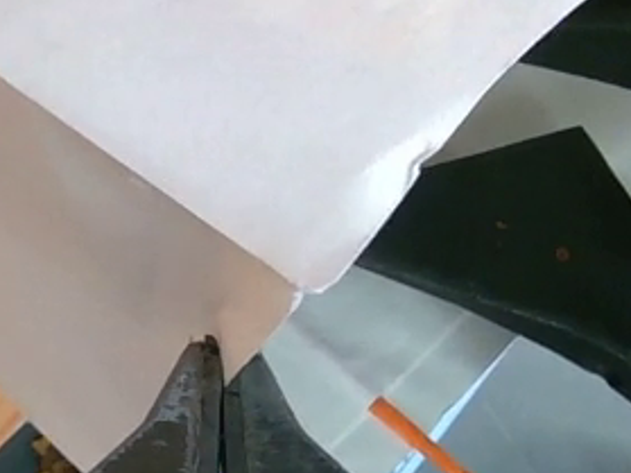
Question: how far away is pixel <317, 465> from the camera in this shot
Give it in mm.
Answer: 96

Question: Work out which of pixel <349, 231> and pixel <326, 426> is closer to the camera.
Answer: pixel <349, 231>

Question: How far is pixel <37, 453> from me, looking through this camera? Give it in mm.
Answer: 390

